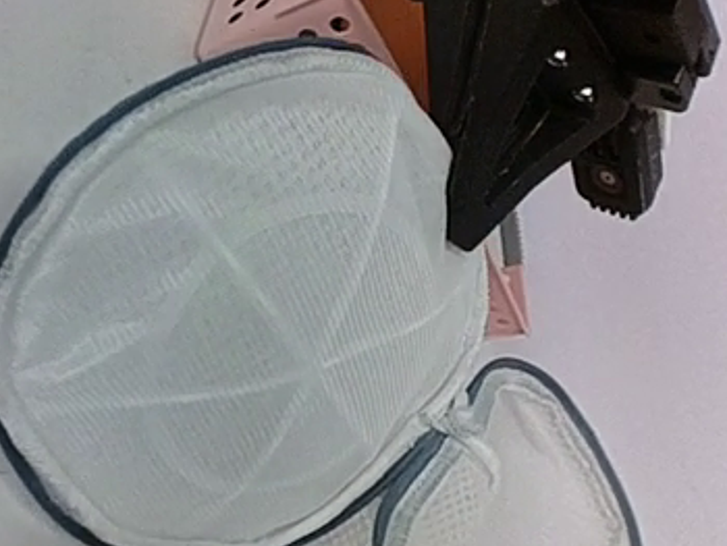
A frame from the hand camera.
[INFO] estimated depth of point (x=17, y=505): 16.9 cm.
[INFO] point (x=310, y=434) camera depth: 19.4 cm.
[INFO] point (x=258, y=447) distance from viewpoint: 18.6 cm.
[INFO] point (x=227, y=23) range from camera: 30.8 cm.
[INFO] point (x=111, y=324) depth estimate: 15.3 cm.
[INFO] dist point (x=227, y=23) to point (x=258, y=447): 20.5 cm.
